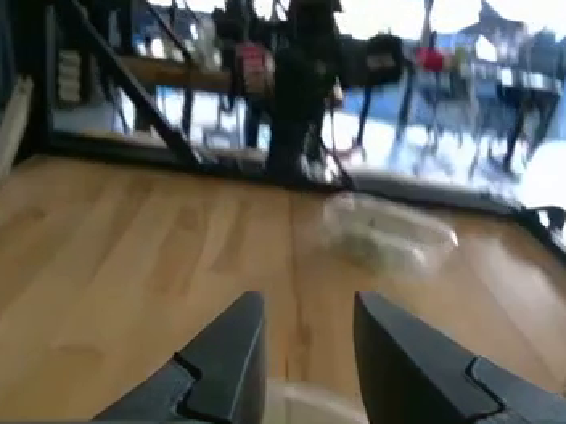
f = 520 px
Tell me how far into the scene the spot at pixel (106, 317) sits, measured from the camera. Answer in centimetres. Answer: It's roughly 41.6 centimetres from the lens.
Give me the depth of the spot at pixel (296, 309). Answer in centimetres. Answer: That's 47.1 centimetres.
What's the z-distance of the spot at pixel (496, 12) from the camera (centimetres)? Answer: That's 419.2 centimetres.
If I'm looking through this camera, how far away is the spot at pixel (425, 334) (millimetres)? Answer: I'd estimate 85 millimetres.
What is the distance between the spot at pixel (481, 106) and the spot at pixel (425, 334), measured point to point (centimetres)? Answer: roughly 469.2 centimetres
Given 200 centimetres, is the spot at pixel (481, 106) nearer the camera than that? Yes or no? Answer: no
